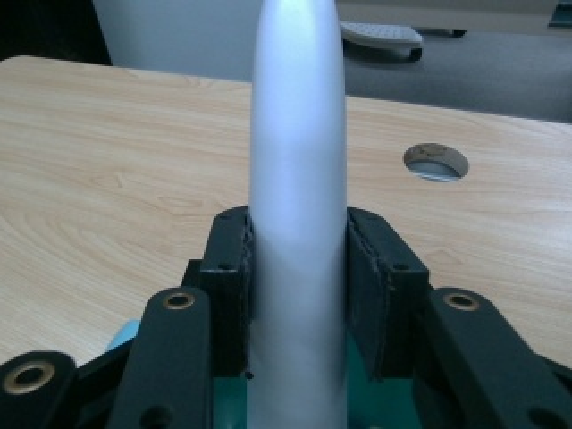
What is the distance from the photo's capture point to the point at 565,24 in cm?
109.7

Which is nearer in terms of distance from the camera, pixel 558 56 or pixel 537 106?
pixel 537 106

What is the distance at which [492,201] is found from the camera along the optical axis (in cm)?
28.6

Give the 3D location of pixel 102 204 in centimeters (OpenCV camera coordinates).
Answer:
(-14.1, -0.8, 29.0)

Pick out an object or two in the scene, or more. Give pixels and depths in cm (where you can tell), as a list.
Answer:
- toothbrush (297, 179): 9.0 cm
- teal mug (229, 406)

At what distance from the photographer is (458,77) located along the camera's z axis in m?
1.61

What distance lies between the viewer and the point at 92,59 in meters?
1.02

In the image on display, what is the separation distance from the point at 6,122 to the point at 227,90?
23.0cm

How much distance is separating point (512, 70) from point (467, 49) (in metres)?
0.25

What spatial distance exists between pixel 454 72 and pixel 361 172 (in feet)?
5.18

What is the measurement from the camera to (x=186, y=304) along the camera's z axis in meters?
0.07

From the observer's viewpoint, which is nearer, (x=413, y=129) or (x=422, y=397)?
(x=422, y=397)

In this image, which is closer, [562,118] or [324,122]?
[324,122]

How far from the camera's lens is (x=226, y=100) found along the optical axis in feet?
1.29

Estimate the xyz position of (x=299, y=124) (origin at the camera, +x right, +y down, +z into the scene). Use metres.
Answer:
(0.003, -0.021, 0.091)

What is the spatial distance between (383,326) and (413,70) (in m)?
1.79

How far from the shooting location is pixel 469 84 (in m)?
1.57

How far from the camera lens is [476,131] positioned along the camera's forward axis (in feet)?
1.15
